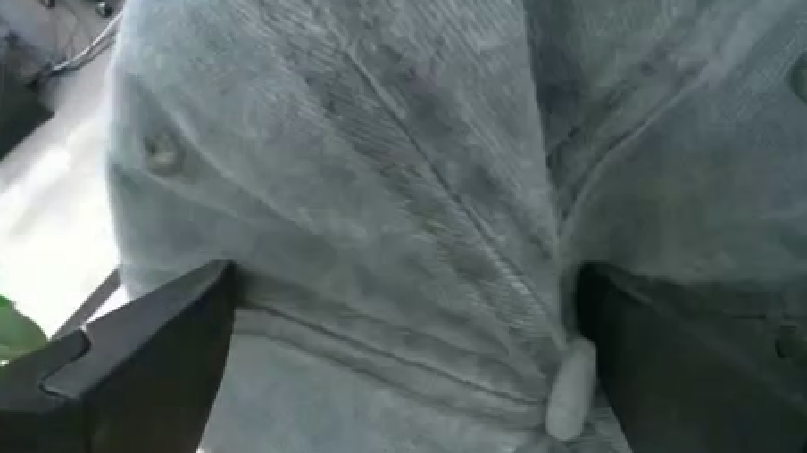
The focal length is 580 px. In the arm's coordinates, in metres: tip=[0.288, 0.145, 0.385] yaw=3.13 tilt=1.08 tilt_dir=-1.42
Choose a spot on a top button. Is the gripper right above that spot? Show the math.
Top button: pixel (565, 387)
Where the gripper would land: (410, 291)
Error right in the picture ~ 0.024 m
Error up in the picture ~ -0.021 m
Picture right, in the arm's axes = (cos(yaw), sin(yaw)) = (cos(3.13), sin(3.13)) = (-1.000, 0.012)
Picture up, in the arm's axes = (-sin(yaw), cos(yaw)) = (-0.012, -1.000)
Move = error right * picture right + error up * picture up = 0.024 * (-1.000, 0.012) + (-0.021) * (-0.012, -1.000) = (-0.024, 0.021) m
Target = tip + move = (0.288, 0.145) + (-0.024, 0.021) = (0.264, 0.166) m
Distance to move = sqrt((-0.024)**2 + 0.021**2) = 0.032 m
Lined up (within 0.02 m)? 0.032 >= 0.02, so no
